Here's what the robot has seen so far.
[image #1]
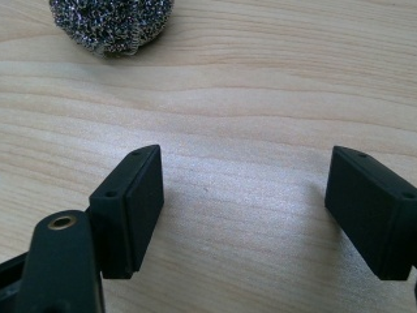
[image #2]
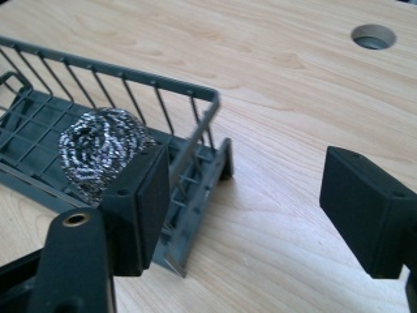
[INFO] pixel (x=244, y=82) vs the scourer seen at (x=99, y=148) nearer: The scourer seen at (x=99, y=148)
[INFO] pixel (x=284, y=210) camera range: 9 inches
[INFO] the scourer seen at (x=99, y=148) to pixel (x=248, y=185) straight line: 5 inches
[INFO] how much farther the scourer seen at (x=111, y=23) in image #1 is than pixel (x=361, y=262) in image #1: 1 inch
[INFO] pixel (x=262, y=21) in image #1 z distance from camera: 6 inches
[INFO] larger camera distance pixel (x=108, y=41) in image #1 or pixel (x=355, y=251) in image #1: Pixel (x=108, y=41) in image #1
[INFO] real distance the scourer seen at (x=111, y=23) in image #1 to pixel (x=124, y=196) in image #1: 4 inches
